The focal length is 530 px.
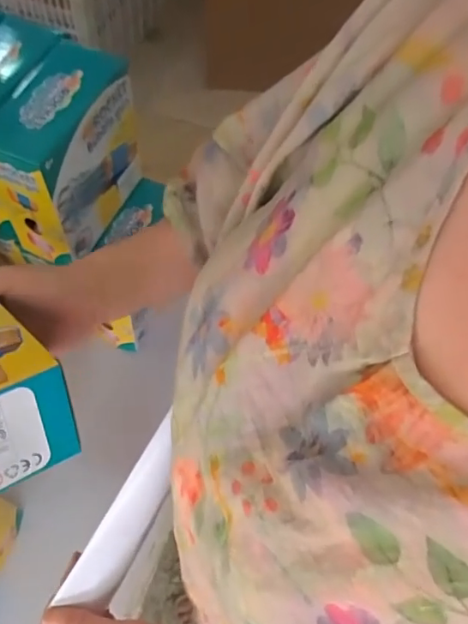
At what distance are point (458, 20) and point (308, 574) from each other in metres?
0.22

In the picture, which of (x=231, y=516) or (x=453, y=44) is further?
(x=231, y=516)

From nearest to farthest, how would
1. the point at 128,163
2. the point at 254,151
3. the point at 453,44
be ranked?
1. the point at 453,44
2. the point at 254,151
3. the point at 128,163

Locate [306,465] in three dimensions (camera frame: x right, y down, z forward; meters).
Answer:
(0.030, 0.068, 0.234)

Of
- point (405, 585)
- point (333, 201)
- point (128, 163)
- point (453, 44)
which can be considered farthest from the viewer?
point (128, 163)

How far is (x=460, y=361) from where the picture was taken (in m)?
0.20

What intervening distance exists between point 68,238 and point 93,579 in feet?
1.14

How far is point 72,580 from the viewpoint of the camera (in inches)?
14.12

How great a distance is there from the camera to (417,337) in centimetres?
21.2

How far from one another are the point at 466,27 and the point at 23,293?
13.25 inches

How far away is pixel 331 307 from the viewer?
0.25 meters

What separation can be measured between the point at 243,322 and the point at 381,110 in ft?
0.36

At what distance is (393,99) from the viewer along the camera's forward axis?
0.24m

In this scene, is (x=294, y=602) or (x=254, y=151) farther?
(x=254, y=151)

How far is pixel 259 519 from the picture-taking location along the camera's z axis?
0.24 meters

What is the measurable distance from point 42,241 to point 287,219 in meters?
0.40

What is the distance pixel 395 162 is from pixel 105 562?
32.1cm

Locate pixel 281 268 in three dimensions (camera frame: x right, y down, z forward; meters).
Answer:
(0.021, -0.019, 0.267)

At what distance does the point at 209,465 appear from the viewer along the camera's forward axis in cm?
26.8

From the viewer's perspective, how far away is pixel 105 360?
727mm

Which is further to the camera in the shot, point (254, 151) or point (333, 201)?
point (254, 151)

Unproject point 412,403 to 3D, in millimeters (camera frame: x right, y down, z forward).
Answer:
(64, 35, 208)

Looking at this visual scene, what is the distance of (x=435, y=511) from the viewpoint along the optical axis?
19.0 cm
